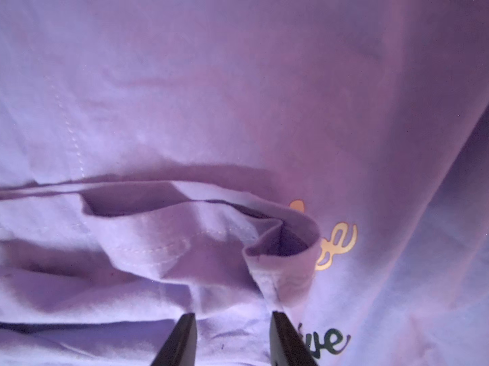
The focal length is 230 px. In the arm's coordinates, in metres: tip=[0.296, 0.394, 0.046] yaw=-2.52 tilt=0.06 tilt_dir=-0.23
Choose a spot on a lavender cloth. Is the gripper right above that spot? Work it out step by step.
Lavender cloth: at (380, 111)
Going straight down, the gripper lands at: (235, 297)
Offset right in the picture ≈ 0.055 m
Offset up in the picture ≈ 0.079 m
Picture right, in the arm's axes = (cos(yaw), sin(yaw)) = (cos(-2.52), sin(-2.52)) = (-0.813, -0.582)
Picture up, in the arm's axes = (-sin(yaw), cos(yaw)) = (0.582, -0.813)
Move = offset right * picture right + offset up * picture up = 0.055 * (-0.813, -0.582) + 0.079 * (0.582, -0.813) = (0.001, -0.096) m
Target = tip + move = (0.296, 0.394) + (0.001, -0.096) = (0.297, 0.298) m
Distance to move = sqrt(0.001^2 + (-0.096)^2) = 0.096 m
Lined up (within 0.02 m)? 0.096 >= 0.02, so no
